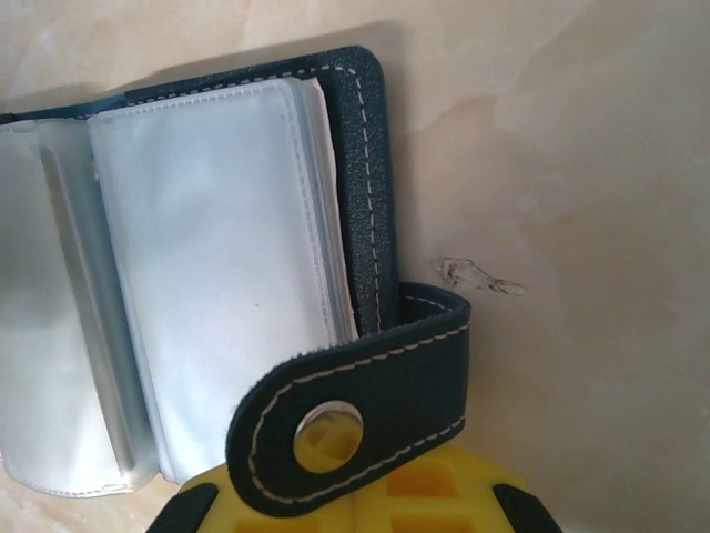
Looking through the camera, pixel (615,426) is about 75 millimetres away.
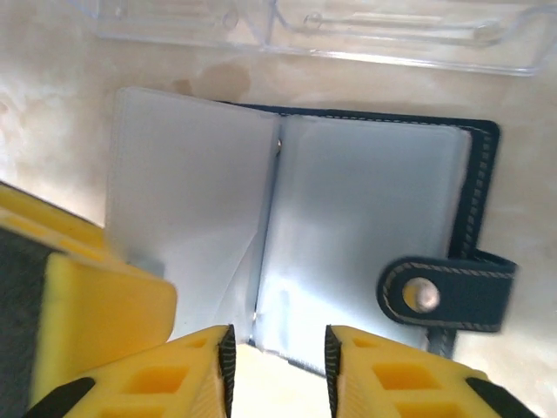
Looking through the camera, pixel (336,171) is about 125 millimetres away.
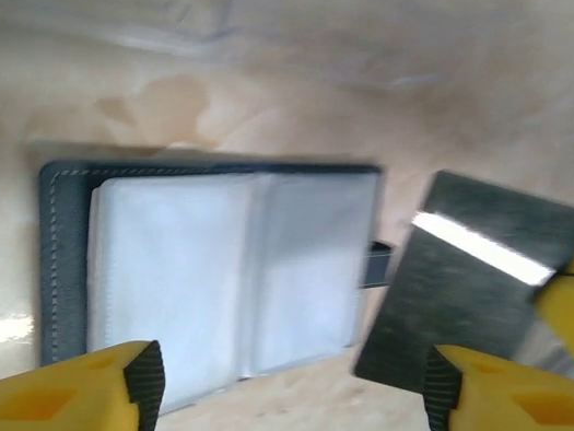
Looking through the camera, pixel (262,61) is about 167 millimetres away.
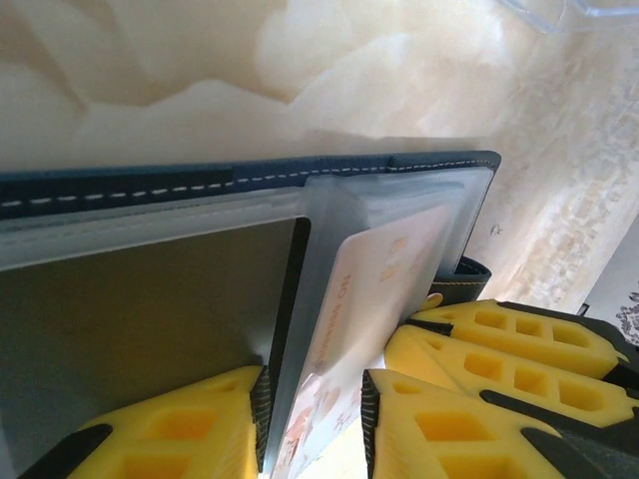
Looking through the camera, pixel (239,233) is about 75 millimetres away.
